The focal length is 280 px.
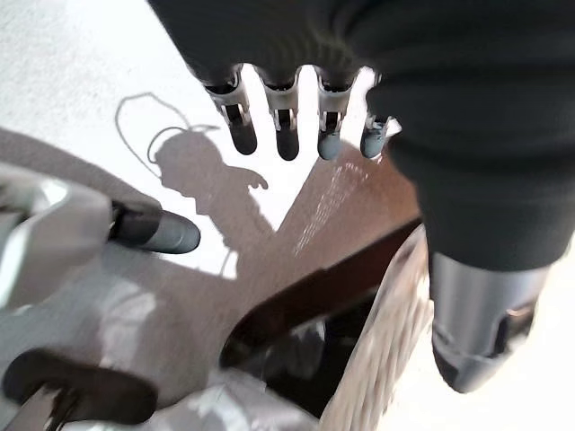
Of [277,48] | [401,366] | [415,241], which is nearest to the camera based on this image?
[277,48]

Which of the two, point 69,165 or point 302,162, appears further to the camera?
point 302,162

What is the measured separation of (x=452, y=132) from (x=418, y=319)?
95mm

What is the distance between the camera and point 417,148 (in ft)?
0.20

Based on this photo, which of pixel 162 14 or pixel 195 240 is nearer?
pixel 162 14

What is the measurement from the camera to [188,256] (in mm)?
451

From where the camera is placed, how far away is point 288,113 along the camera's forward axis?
15.8 cm

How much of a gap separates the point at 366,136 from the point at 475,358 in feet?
0.41

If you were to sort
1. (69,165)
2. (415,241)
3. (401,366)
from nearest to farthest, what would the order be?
(401,366), (415,241), (69,165)

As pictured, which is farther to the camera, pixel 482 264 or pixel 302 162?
pixel 302 162

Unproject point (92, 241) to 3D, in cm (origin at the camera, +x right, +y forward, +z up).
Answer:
(-18.4, 25.9, -0.9)

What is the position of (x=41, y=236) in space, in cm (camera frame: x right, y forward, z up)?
(-16.4, 18.3, -0.3)

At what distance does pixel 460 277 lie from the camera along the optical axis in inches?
2.66

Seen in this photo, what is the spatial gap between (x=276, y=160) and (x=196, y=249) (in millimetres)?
202

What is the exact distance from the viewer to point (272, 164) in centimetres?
49.0

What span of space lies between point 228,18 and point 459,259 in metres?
0.08

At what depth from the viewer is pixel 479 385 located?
3.29 inches

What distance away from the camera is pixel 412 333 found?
0.12 metres

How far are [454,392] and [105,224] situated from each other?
0.33 meters

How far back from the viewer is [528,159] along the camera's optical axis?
48 mm

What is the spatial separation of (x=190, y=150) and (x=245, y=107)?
34.1cm

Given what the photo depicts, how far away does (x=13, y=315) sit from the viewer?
0.36 meters

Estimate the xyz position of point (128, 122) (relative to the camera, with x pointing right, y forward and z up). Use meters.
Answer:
(-0.243, 0.415, 0.161)
